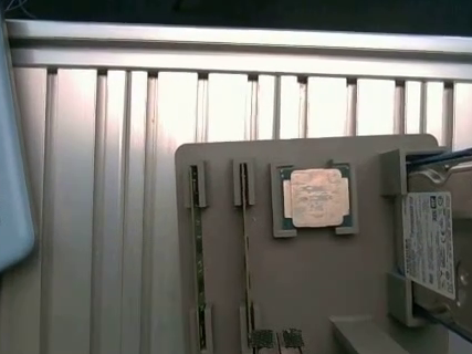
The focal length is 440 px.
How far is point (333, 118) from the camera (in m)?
0.349
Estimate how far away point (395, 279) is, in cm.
32.4
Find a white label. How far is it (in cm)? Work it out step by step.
Position in the image: (427, 210)
Endpoints: (426, 193), (430, 289)
Span in the image = sqrt((430 - 426)^2 + (289 - 193)^2) = 96 px
True span: about 6.1 cm
Depth = focal length * true span / span in the image = 440 * 6.1 / 96 = 28.0 cm
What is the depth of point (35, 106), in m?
0.343
